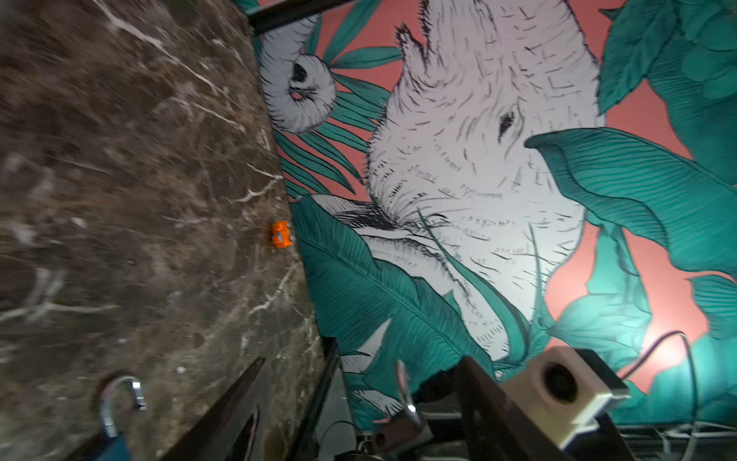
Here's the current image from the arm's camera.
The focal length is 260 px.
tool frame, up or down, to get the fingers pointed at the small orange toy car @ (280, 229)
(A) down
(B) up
(A)
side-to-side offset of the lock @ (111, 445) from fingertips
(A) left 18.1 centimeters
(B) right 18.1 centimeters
(A)
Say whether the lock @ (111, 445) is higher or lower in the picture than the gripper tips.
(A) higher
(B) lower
(B)
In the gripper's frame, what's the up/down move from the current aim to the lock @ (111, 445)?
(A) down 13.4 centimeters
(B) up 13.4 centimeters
(A)
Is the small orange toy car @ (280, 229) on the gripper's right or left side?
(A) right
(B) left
(B)
